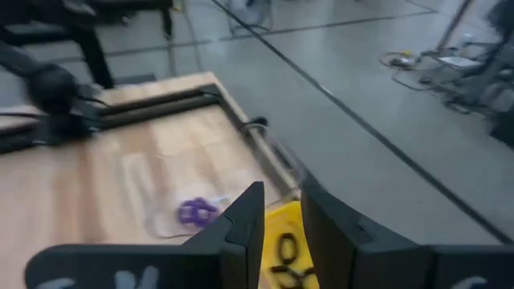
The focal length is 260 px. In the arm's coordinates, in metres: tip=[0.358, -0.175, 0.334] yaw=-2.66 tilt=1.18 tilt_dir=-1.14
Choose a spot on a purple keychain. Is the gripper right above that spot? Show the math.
Purple keychain: at (197, 212)
Spot straight below the gripper: below the picture
Error right in the picture ≈ -0.082 m
Error up in the picture ≈ 0.190 m
Picture right, in the arm's axes = (cos(yaw), sin(yaw)) = (cos(-2.66), sin(-2.66)) = (-0.886, -0.463)
Picture up, in the arm's axes = (-sin(yaw), cos(yaw)) = (0.463, -0.886)
Move = error right * picture right + error up * picture up = -0.082 * (-0.886, -0.463) + 0.190 * (0.463, -0.886) = (0.161, -0.130) m
New position = tip + move = (0.358, -0.175) + (0.161, -0.130) = (0.519, -0.305) m
Length of the move = sqrt(0.161^2 + (-0.130)^2) = 0.207 m
Lined up (within 0.02 m)? 0.207 >= 0.02, so no
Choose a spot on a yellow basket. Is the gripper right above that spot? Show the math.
Yellow basket: at (283, 223)
Spot straight below the gripper: below the picture
Error right in the picture ≈ 0.070 m
Error up in the picture ≈ 0.175 m
Picture right, in the arm's axes = (cos(yaw), sin(yaw)) = (cos(-2.66), sin(-2.66)) = (-0.886, -0.463)
Picture up, in the arm's axes = (-sin(yaw), cos(yaw)) = (0.463, -0.886)
Move = error right * picture right + error up * picture up = 0.070 * (-0.886, -0.463) + 0.175 * (0.463, -0.886) = (0.019, -0.187) m
New position = tip + move = (0.358, -0.175) + (0.019, -0.187) = (0.377, -0.362) m
Length of the move = sqrt(0.019^2 + (-0.187)^2) = 0.188 m
Lined up (within 0.02 m)? 0.188 >= 0.02, so no
